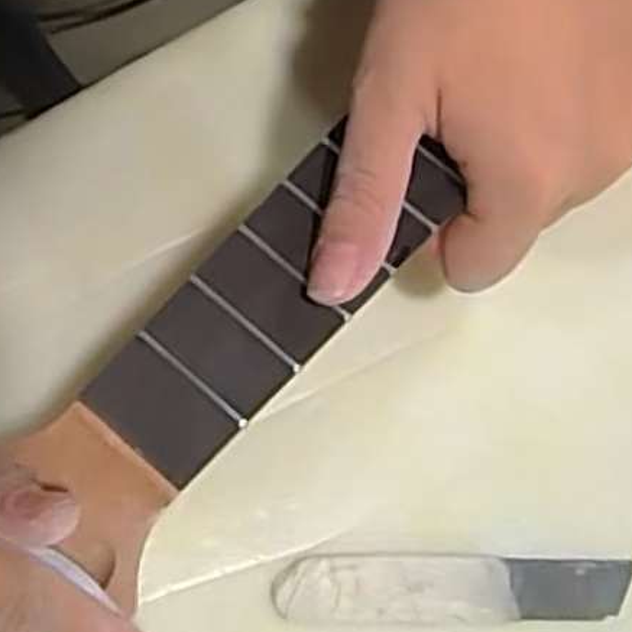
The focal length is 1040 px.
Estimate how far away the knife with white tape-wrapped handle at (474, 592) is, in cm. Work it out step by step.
Endpoints: (270, 587), (629, 587)
Actual size ≈ 10.3 cm
Size in pixels = 629 - 270 = 359 px
Distance = focal length × actual size / size in pixels = 1040 × 10.3 / 359 = 29.8 cm
